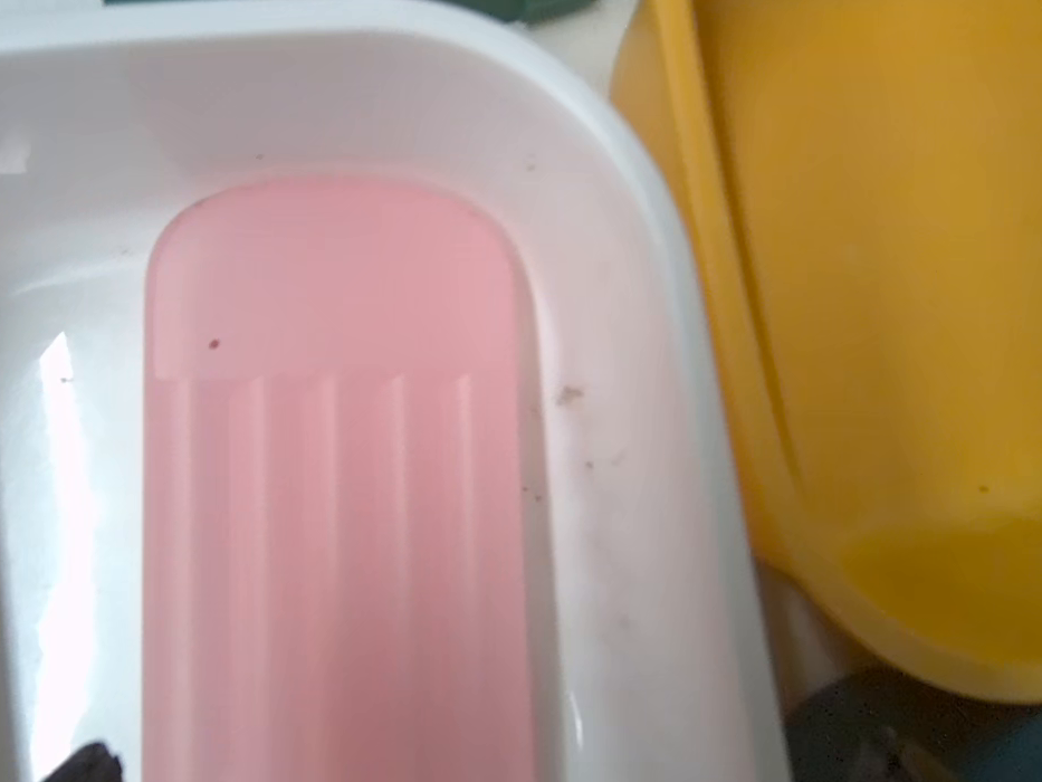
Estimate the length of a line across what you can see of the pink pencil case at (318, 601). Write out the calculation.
Physical size ≈ 8.1 cm
Opposite edges: (143, 601), (553, 601)
Size in the image = 553 - 143 = 410 px
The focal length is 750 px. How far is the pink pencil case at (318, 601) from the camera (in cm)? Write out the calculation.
Depth = focal length · physical size / size in the image = 750 · 8.1 / 410 = 14.8 cm
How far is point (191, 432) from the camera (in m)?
0.144
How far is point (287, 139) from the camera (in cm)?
14.0
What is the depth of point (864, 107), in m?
0.199
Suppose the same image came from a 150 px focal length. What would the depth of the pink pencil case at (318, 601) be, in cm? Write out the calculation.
Depth = focal length · physical size / size in the image = 150 · 8.1 / 410 = 3.0 cm
